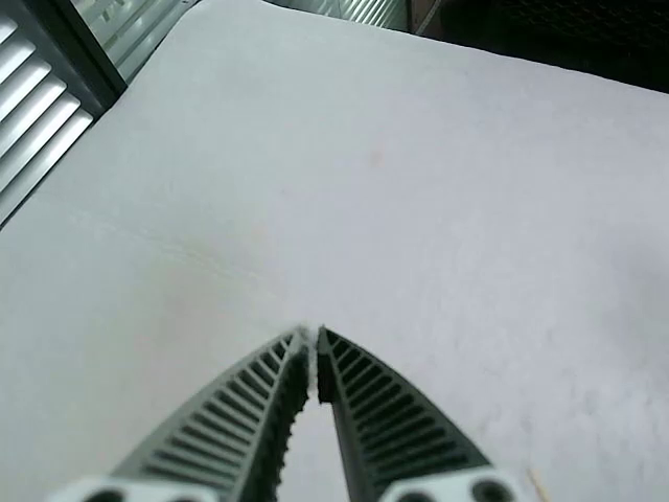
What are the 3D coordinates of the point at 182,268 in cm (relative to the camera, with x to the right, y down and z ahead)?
(-11.1, 1.8, 37.2)

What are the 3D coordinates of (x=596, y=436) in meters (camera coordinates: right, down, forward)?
(0.169, 0.119, 0.296)

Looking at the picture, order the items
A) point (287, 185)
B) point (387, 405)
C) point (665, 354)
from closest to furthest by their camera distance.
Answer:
1. point (387, 405)
2. point (665, 354)
3. point (287, 185)

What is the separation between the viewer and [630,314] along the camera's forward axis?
32.4cm

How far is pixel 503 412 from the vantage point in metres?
0.306

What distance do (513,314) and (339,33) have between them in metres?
0.307

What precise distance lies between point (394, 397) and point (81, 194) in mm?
392

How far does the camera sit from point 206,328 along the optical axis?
1.147 ft

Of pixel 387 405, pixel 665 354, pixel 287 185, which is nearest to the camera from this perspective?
pixel 387 405

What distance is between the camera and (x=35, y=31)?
0.419m

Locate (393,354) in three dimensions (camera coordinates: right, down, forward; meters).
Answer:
(0.048, 0.075, 0.328)

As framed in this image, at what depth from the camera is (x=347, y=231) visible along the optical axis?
37.2 cm

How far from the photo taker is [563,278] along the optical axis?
339 mm

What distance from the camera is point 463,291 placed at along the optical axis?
342mm

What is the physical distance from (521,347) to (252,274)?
7.80 inches

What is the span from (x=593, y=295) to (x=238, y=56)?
0.369 metres

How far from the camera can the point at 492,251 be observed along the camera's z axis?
0.352 metres

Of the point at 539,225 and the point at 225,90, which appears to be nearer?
the point at 539,225

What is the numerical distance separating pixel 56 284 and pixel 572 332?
15.12 inches

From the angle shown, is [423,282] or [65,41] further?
[65,41]

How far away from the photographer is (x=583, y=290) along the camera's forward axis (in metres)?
0.334

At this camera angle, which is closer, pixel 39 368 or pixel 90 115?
pixel 39 368

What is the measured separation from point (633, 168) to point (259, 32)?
0.354m
